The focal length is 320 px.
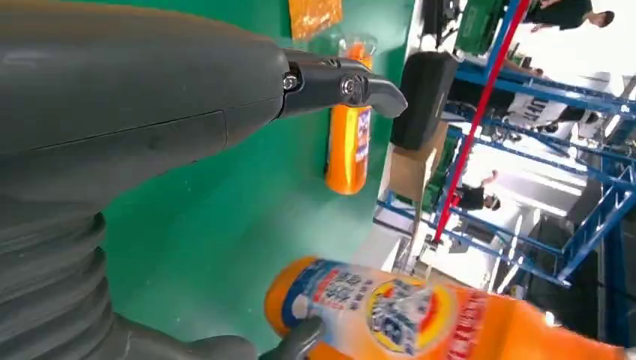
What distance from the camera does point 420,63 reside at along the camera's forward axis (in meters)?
0.808

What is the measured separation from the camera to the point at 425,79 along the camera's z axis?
2.669ft
